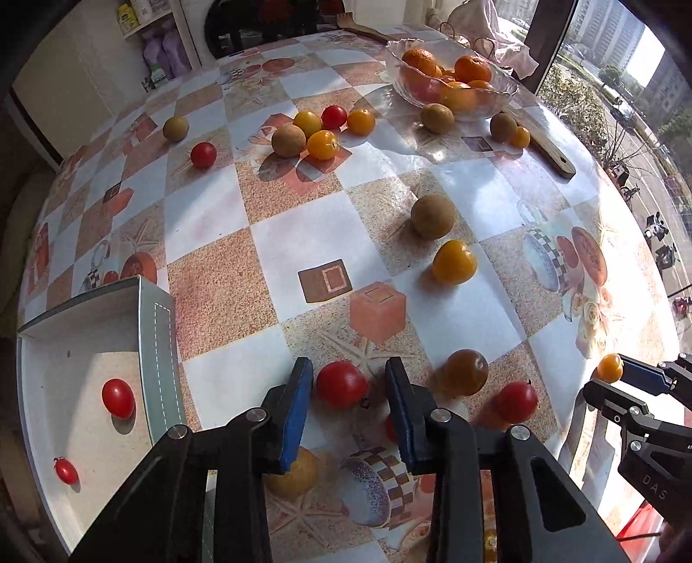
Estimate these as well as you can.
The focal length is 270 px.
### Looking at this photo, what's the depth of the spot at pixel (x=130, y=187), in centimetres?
17.4 cm.

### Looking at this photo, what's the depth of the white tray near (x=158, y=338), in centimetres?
11.4 cm.

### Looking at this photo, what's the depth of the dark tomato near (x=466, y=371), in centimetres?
11.0 cm.

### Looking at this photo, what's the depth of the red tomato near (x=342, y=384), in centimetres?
11.0 cm.

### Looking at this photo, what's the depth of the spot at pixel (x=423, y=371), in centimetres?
12.9 cm.

